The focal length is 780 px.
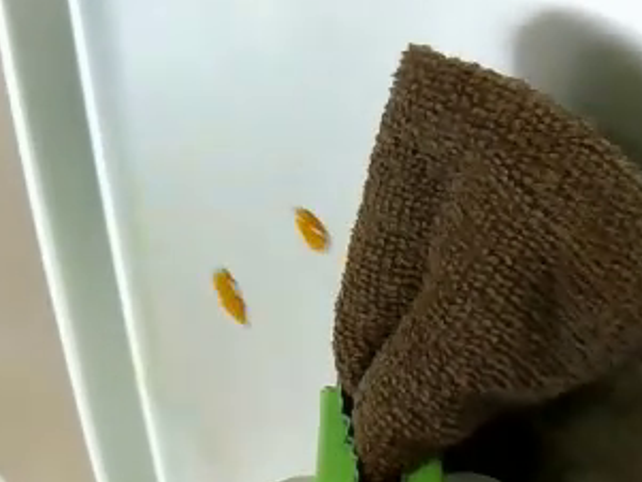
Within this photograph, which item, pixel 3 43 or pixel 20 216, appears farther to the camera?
pixel 20 216

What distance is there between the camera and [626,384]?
118 mm

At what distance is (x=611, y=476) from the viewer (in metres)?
0.126

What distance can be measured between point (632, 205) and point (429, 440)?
4.5 centimetres

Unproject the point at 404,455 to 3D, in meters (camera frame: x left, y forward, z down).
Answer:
(-0.013, 0.115, 0.032)

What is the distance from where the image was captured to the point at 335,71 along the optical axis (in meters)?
0.191

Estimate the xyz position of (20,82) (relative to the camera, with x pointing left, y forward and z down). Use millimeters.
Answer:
(112, 272, -60)

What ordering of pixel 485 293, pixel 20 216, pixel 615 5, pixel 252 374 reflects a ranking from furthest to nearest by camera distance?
pixel 20 216
pixel 252 374
pixel 615 5
pixel 485 293

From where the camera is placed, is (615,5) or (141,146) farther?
(141,146)

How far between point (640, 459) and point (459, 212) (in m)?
0.057

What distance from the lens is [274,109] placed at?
0.212m

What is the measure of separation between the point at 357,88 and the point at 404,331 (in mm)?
88

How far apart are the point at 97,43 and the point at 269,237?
0.334 feet

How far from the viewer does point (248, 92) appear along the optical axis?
0.216 m

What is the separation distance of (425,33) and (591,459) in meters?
0.096

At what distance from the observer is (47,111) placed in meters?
0.280

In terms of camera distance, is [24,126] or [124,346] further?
[124,346]

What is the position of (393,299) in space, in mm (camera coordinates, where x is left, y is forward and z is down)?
(-11, 121, 9)

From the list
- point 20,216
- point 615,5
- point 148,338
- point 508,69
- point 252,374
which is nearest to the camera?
point 615,5

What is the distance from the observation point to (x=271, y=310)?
243 millimetres

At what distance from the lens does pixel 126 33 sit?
25.1 centimetres

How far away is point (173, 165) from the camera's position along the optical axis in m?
0.257
